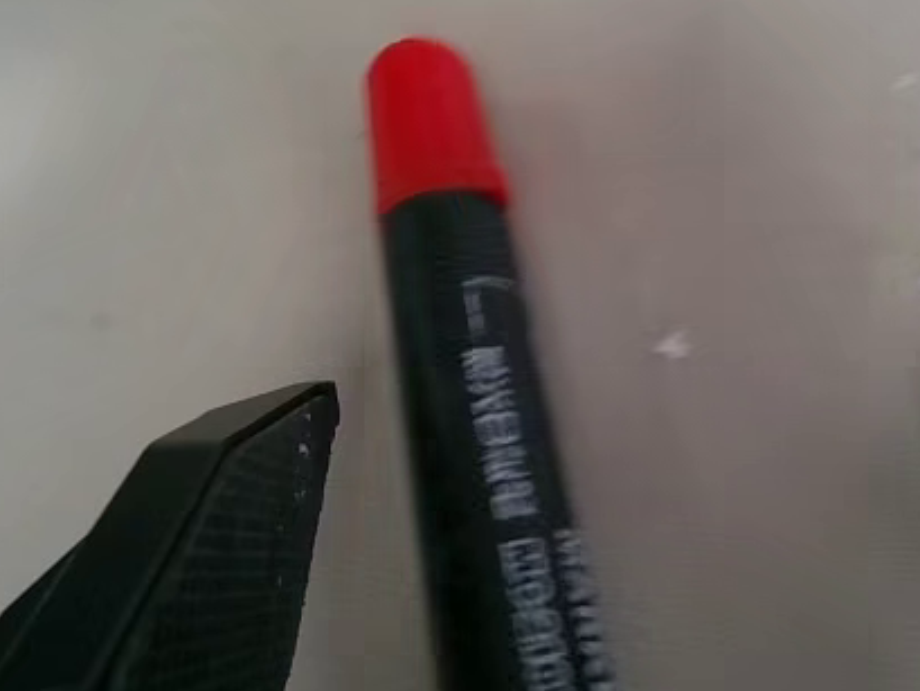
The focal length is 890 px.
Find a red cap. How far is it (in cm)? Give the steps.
Pixel: (428, 127)
Edges: (371, 130), (483, 120)
Apparent span = sqrt((483 - 371)**2 + (130 - 120)**2) = 112 px
Actual span ~ 1.7 cm
Distance from the camera = focal length * actual span / apparent span = 890 * 1.7 / 112 = 13.5 cm
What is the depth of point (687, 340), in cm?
12.4
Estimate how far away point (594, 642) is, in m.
0.095
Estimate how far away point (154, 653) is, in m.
0.060
